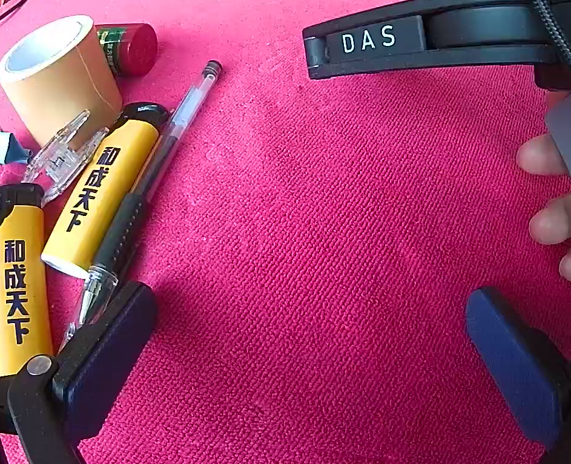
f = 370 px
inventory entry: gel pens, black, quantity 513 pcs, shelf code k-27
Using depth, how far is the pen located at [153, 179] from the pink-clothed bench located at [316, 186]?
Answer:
2.4 inches
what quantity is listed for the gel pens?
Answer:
513 pcs
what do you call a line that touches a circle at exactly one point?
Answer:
it's called a tangent.
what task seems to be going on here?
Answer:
handling small items with a gripper
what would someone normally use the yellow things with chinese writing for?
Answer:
they look like lighters, which are used to make a small flame for lighting things.
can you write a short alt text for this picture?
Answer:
a gripper hovers over a bright pink cloth with a few small everyday items bunched up on the left.
